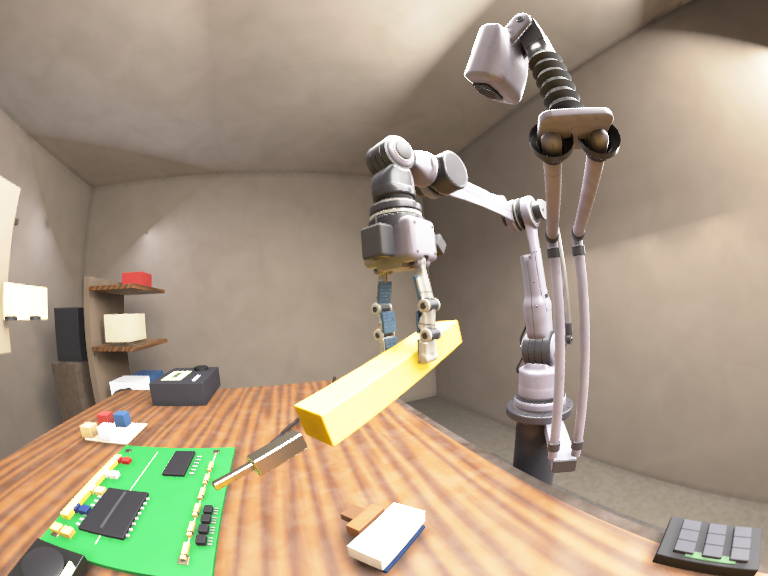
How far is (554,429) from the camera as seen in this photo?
0.393 metres

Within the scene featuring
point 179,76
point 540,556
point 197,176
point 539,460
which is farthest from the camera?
point 197,176

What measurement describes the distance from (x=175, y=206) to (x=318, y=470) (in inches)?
119.57

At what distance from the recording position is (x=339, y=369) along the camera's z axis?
116.86 inches

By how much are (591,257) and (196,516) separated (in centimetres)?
209.1

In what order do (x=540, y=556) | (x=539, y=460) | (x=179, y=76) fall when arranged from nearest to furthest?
(x=540, y=556), (x=539, y=460), (x=179, y=76)

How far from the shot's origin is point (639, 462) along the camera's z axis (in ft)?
3.416

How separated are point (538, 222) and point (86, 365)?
2744mm

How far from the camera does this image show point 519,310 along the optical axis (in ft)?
6.977

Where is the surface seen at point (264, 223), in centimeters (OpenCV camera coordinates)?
(-123.1, -66.4, 279.1)

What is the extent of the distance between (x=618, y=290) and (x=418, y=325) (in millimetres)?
1673

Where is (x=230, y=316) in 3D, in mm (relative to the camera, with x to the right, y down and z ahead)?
(-1517, 282, 2608)

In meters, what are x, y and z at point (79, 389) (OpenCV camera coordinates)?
(-2.139, 0.713, 1.153)

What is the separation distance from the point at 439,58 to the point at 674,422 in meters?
2.537

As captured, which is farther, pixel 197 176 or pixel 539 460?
pixel 197 176

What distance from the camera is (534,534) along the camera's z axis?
0.975ft

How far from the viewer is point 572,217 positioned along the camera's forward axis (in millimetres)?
1606

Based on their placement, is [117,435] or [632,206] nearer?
[117,435]

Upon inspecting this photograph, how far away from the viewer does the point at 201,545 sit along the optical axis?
267mm

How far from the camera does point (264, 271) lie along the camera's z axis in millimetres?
2765

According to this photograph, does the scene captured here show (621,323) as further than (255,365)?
No

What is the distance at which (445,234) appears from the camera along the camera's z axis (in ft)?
10.066

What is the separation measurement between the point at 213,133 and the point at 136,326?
1638 millimetres
